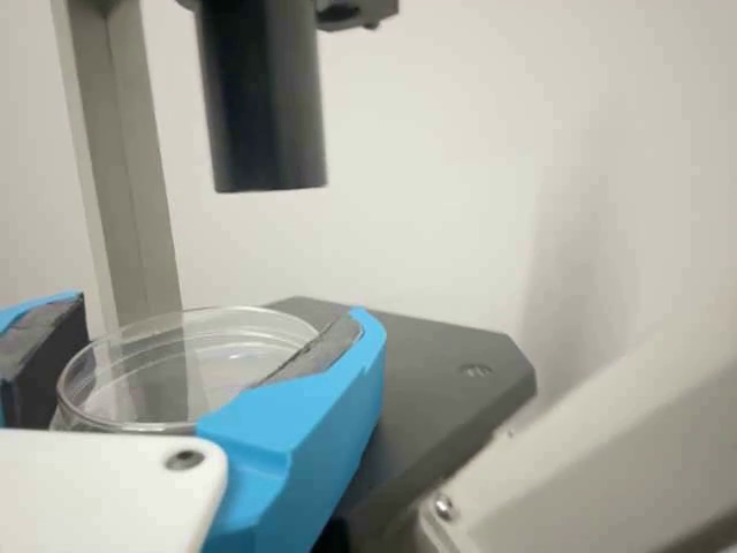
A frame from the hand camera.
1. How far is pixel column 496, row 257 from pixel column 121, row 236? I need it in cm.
26.9 cm
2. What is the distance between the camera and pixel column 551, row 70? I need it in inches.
13.8 in
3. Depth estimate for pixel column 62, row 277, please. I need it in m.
0.914 m
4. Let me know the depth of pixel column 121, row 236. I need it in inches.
11.4 in
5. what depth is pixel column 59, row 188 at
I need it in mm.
858 mm
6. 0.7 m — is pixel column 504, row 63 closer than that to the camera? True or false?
true
